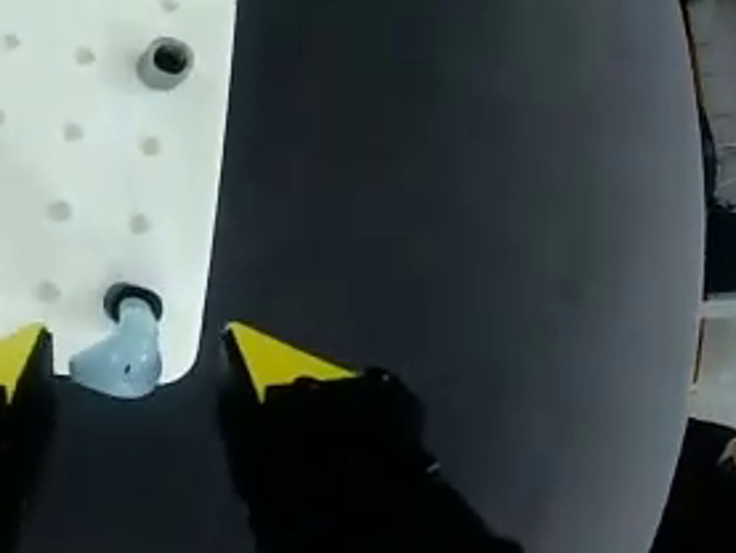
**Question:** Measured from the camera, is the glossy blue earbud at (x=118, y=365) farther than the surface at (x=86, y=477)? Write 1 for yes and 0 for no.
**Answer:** 0

